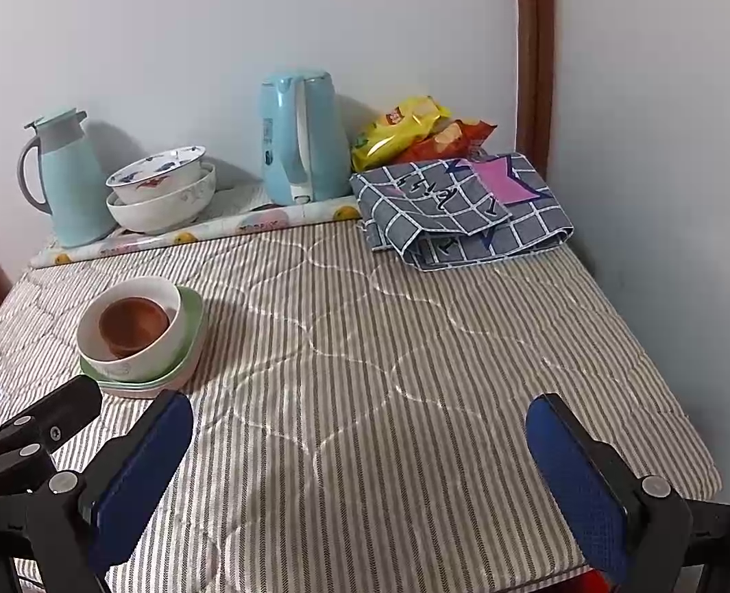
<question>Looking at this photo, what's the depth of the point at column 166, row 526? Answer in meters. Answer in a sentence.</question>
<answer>From where the picture was taken, the point at column 166, row 526 is about 0.278 m away.</answer>
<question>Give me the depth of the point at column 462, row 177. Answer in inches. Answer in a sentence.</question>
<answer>Relative to the camera, the point at column 462, row 177 sits at a depth of 21.9 in.</answer>
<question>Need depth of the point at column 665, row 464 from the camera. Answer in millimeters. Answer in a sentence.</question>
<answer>The depth of the point at column 665, row 464 is 278 mm.</answer>
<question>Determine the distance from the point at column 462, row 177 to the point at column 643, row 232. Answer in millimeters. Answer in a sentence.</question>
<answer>The straight-line distance between the point at column 462, row 177 and the point at column 643, row 232 is 277 mm.</answer>
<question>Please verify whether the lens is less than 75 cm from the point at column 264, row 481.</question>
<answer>yes</answer>
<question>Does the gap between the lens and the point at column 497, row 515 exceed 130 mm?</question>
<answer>yes</answer>
